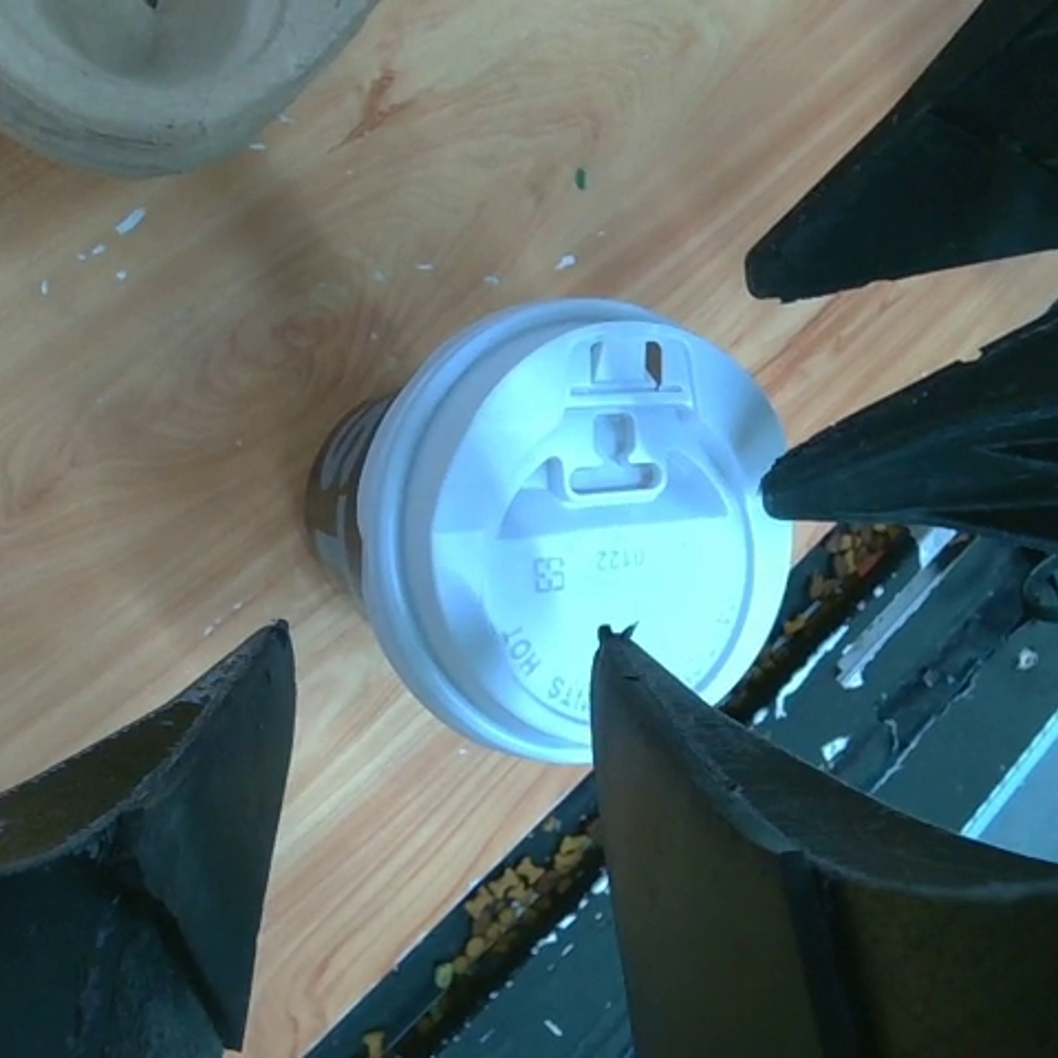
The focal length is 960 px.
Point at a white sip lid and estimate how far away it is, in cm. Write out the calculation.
Position in the image: (580, 439)
Edge pixels: (559, 303), (590, 758)
Size in pixels = sqrt((590 - 559)^2 + (758 - 303)^2) = 456 px
Physical size: about 8.5 cm
Distance from the camera = focal length * physical size / size in pixels = 960 * 8.5 / 456 = 17.9 cm
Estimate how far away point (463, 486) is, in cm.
16.0
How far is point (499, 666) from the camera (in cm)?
16.5
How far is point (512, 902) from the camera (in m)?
0.322
